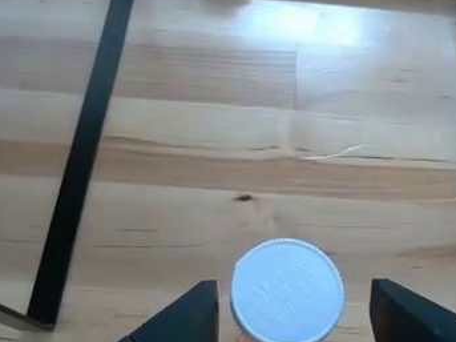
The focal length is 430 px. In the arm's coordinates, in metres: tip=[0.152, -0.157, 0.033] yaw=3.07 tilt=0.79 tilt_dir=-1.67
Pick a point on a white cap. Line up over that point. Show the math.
White cap: at (286, 280)
Going straight down, the gripper lands at: (303, 297)
Error right in the image ≈ -0.005 m
Error up in the image ≈ 0.002 m
Image right, in the arm's axes = (cos(yaw), sin(yaw)) = (cos(3.07), sin(3.07)) = (-0.997, 0.072)
Image up, in the arm's axes = (-sin(yaw), cos(yaw)) = (-0.072, -0.997)
Move = error right × image right + error up × image up = -0.005 × (-0.997, 0.072) + 0.002 × (-0.072, -0.997) = (0.005, -0.002) m
Target = tip + move = (0.152, -0.157) + (0.005, -0.002) = (0.157, -0.159) m
Length of the move = √(0.005² + (-0.002)²) = 0.005 m
Already lined up (within 0.02 m)? 0.005 < 0.02, so yes
